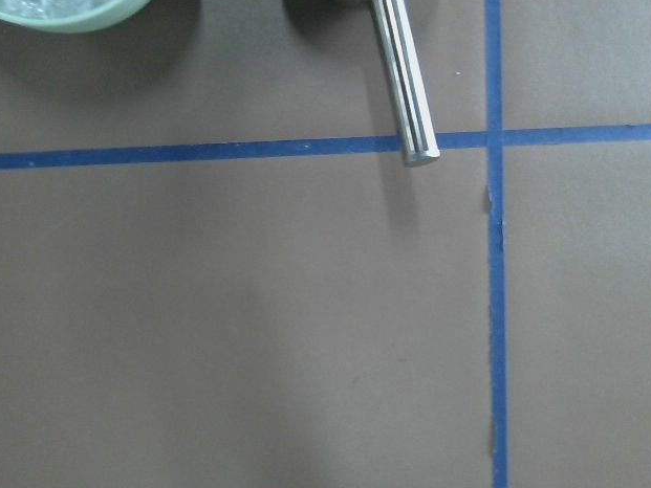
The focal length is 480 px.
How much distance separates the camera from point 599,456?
31.7 cm

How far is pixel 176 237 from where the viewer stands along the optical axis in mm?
306

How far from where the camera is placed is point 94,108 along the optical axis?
0.301 m

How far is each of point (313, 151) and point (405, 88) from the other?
7.6 centimetres

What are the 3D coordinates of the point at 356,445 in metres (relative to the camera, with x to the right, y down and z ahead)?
(0.020, 0.131, 0.315)

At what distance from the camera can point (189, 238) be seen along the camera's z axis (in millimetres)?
306

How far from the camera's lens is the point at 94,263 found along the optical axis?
1.005ft

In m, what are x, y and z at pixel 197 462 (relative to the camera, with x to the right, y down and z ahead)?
(-0.083, 0.141, 0.314)

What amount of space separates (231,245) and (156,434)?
0.430 ft

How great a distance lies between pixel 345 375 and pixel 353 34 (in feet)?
0.706

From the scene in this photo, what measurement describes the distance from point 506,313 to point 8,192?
323 millimetres

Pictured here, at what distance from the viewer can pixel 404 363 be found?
312mm

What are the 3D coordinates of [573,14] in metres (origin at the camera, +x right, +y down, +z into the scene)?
(0.155, -0.144, 0.300)

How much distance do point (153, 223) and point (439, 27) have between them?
0.216 m

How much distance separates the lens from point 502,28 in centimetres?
30.0

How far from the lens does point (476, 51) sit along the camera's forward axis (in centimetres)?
30.1

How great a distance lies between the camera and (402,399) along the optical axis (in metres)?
0.313

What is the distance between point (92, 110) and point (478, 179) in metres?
0.244
